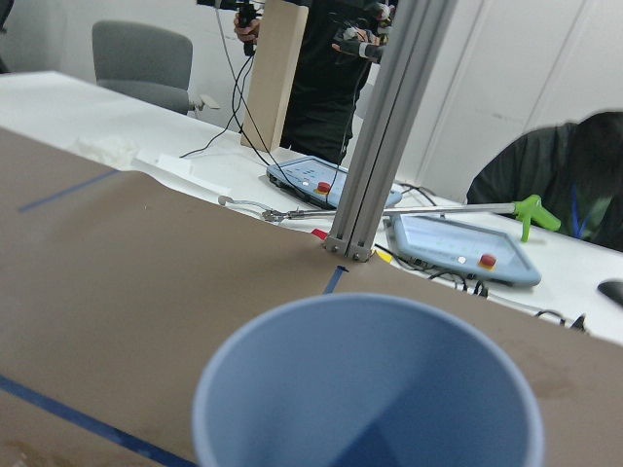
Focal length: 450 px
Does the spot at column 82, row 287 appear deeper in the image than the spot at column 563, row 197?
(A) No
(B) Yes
A
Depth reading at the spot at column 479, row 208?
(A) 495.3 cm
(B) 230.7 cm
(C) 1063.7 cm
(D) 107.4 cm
D
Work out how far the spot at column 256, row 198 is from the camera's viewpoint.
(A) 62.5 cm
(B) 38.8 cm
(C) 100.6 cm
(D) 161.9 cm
C
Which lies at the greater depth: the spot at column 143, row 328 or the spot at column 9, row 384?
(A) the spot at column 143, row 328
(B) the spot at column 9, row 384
A
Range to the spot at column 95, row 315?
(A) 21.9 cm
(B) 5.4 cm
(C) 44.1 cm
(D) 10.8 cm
C
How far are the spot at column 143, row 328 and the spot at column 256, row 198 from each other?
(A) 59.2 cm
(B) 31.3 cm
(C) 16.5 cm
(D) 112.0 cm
A
